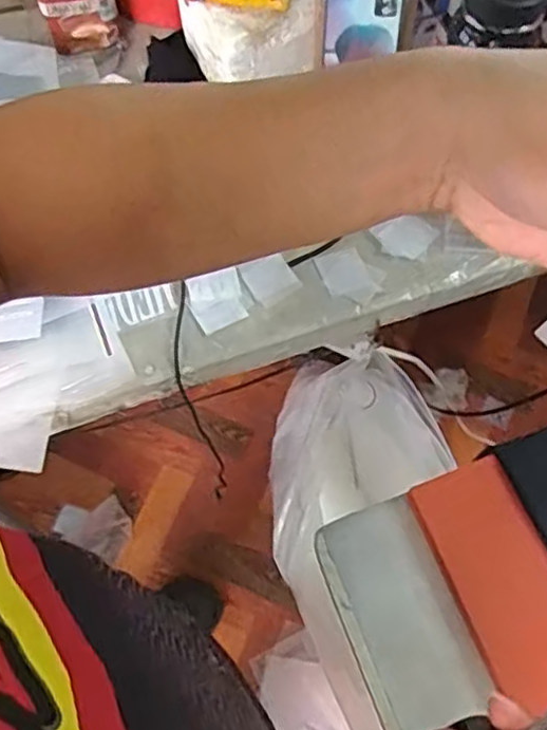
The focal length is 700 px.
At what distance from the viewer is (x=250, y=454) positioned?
57.10 inches

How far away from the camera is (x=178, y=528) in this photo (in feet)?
4.732

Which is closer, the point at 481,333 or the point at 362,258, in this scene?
the point at 362,258

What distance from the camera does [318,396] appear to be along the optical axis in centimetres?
90.7

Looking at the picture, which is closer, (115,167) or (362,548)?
(115,167)

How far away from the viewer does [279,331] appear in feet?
2.316

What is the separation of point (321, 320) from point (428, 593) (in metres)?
0.313

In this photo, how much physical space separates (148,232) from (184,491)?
47.99 inches

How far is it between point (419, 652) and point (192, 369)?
342 mm

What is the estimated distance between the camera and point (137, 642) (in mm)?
407

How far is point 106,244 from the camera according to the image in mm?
285

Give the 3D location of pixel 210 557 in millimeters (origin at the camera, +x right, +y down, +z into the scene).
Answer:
(-117, 357, 1346)

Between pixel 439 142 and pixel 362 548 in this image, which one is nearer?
pixel 439 142

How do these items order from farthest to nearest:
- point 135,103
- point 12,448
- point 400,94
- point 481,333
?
1. point 481,333
2. point 12,448
3. point 135,103
4. point 400,94

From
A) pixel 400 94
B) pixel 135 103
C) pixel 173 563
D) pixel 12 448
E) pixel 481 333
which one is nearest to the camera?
pixel 400 94

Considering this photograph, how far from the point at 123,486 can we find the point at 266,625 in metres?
0.389

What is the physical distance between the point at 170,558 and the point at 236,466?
218 mm

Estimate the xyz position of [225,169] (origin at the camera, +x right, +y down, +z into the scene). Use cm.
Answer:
(-1.8, -7.2, 25.2)

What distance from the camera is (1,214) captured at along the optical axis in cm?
28.1

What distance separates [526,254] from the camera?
0.820 ft

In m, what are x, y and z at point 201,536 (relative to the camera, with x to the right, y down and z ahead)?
(-0.135, 0.319, 1.349)

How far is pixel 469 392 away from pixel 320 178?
1308 mm

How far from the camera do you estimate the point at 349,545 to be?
0.487 meters
